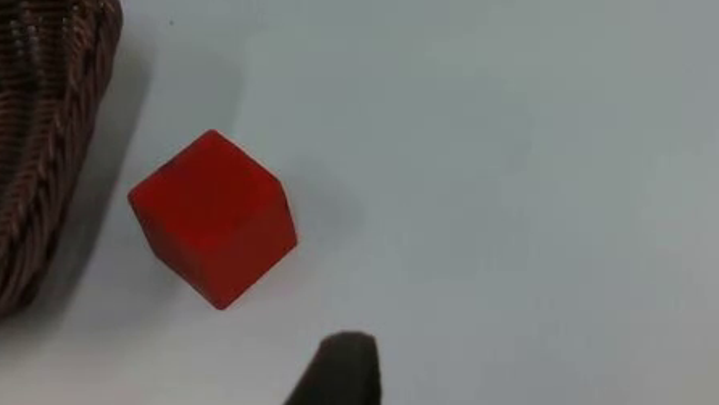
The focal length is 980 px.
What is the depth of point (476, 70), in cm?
52.6
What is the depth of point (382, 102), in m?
0.514
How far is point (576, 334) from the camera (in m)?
0.423
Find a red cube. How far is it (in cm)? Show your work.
Position in the image: (215, 217)
Edge pixels: (169, 162), (265, 273)
Size in the image = √((265 − 169)² + (273 − 162)²) = 147 px
Real size ≈ 6.6 cm
Depth = focal length × real size / size in the image = 980 × 6.6 / 147 = 44.0 cm
